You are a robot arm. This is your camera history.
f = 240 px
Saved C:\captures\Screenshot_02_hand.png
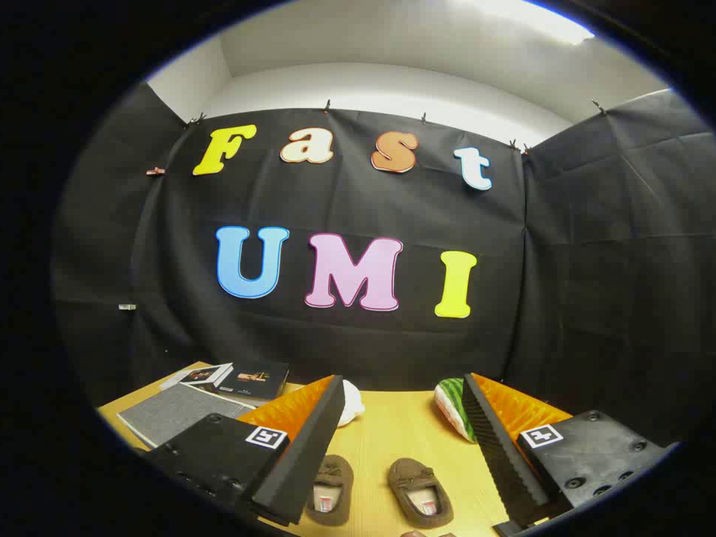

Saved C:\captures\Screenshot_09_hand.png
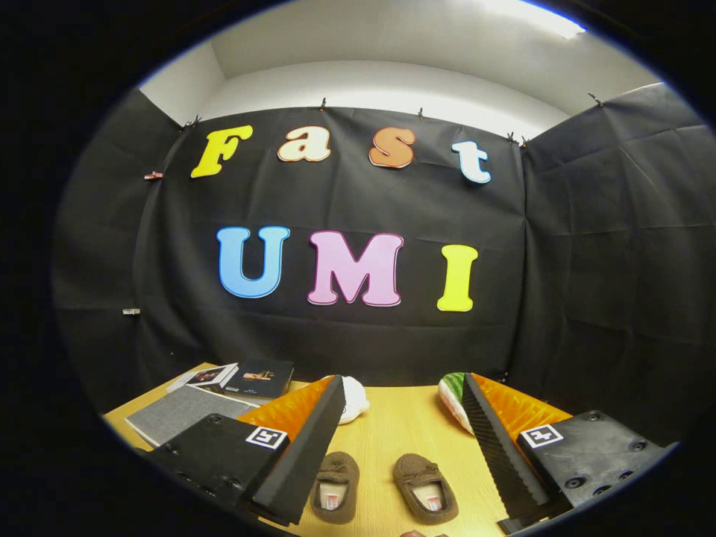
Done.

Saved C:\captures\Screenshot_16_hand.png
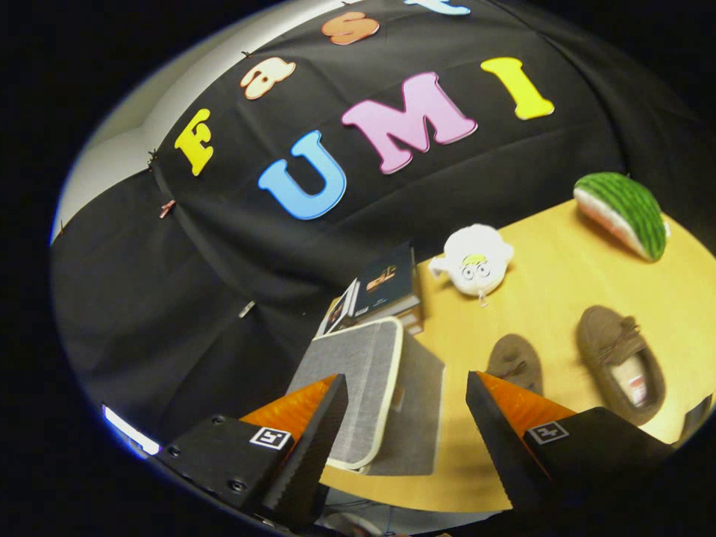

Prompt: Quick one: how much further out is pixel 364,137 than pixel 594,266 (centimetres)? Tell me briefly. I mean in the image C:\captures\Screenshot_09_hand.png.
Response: Pixel 364,137 is 41.8 cm farther back.

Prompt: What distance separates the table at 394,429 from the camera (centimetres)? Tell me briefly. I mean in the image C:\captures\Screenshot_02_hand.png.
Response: Its depth is about 51.2 cm.

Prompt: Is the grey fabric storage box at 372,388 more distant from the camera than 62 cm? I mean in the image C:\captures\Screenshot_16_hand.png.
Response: no

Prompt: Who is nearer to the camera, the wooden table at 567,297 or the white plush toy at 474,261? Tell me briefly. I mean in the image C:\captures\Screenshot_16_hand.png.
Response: The wooden table is closer.

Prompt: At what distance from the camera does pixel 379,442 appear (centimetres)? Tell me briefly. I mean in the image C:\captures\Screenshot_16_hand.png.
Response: I'd say 18.9 cm.

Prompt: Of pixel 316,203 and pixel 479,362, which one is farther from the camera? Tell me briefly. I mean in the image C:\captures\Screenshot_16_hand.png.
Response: It would be pixel 316,203.

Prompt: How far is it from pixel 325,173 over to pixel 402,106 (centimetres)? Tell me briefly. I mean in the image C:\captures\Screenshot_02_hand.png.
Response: Close to 65.1 cm.

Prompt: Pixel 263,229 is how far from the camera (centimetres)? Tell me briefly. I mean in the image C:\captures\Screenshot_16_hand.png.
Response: That's 97.2 cm.

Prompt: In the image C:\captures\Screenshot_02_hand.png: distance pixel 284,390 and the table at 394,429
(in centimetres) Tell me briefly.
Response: That's roughly 41.0 cm.

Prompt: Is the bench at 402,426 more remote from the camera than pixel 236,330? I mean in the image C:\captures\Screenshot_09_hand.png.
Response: no

